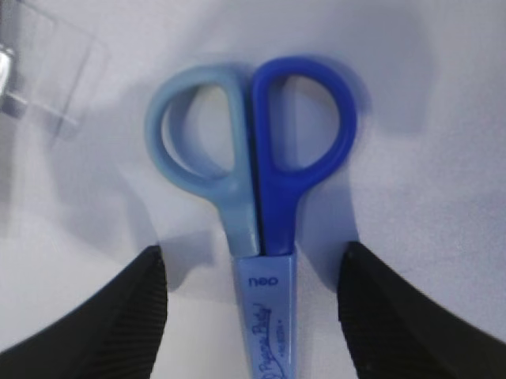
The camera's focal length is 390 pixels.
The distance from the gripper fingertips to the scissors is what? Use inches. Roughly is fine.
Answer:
1 in
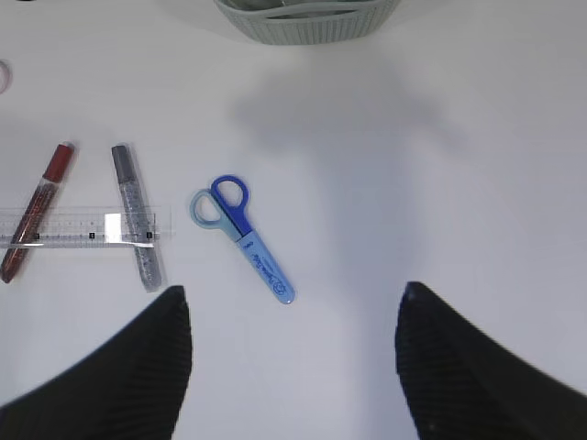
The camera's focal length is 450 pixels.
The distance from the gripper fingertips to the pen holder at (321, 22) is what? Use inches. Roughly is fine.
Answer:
10 in
